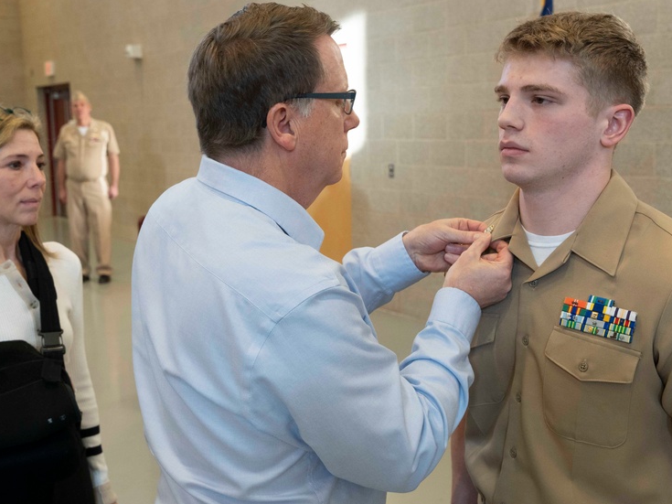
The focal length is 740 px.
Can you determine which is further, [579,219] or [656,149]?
[656,149]

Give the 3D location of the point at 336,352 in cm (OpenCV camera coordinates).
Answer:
(0, 14, 101)

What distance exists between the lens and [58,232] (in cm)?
1137

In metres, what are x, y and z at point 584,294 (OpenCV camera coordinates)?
(0.44, 0.08, 1.34)

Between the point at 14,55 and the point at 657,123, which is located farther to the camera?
the point at 14,55

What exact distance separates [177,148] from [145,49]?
156 centimetres

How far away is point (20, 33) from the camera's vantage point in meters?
13.5

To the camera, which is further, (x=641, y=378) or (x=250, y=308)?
(x=641, y=378)

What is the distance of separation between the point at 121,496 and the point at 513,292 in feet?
8.19

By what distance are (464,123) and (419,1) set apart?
103 centimetres

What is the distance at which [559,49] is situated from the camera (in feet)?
4.41

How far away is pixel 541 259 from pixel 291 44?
64cm

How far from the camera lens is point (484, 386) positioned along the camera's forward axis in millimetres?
1487

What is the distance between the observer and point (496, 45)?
16.5 ft

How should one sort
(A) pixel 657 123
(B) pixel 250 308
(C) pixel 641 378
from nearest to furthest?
(B) pixel 250 308 < (C) pixel 641 378 < (A) pixel 657 123

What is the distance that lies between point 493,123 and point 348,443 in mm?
4513

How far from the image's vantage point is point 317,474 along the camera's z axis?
1.14 meters

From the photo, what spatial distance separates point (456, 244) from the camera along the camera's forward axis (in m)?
1.59

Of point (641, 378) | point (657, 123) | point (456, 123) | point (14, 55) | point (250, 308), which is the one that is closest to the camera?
point (250, 308)

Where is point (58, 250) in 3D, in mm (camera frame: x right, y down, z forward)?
(-744, -5, 1940)

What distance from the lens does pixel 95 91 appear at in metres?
11.2

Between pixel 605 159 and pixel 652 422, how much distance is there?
483 mm

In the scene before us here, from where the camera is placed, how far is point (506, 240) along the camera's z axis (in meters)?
1.52
